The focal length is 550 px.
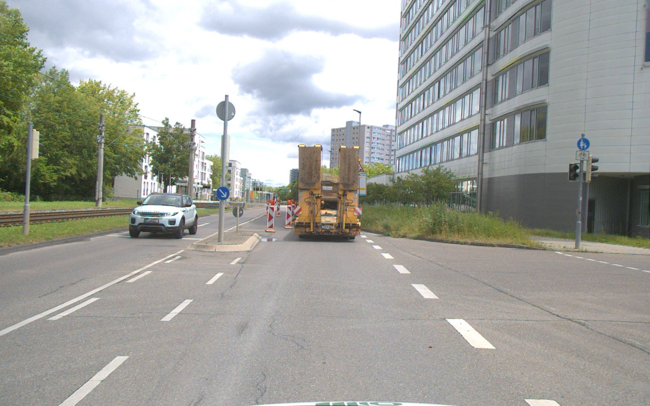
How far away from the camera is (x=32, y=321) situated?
6626mm

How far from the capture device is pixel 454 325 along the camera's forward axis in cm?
691

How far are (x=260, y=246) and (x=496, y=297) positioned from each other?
32.7ft

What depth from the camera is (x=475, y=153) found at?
45351 mm

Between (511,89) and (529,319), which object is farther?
(511,89)

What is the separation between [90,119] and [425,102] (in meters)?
41.8

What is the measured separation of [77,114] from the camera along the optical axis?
6782 centimetres

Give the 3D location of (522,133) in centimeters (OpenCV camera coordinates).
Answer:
(1278, -417, 3629)

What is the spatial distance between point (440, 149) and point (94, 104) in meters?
50.3

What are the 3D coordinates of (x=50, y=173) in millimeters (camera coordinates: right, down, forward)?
(-33021, -3025, 64642)

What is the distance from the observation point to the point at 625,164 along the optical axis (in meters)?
30.3

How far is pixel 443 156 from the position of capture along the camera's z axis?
184ft

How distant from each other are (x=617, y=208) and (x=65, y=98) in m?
63.2

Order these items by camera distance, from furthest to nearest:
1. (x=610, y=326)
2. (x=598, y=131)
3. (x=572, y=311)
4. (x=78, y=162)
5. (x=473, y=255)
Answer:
(x=78, y=162) → (x=598, y=131) → (x=473, y=255) → (x=572, y=311) → (x=610, y=326)

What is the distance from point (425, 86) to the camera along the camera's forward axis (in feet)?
214

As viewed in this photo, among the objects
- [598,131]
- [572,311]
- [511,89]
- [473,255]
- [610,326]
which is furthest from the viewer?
[511,89]

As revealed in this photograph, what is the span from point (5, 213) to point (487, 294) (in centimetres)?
3314

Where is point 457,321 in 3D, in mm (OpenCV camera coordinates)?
(1658, 1516, 7117)

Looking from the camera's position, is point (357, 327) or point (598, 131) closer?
point (357, 327)

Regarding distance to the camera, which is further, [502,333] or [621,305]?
[621,305]

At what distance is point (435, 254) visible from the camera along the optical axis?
645 inches

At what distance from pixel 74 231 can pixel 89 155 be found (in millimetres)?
57219

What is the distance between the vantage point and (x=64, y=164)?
221ft
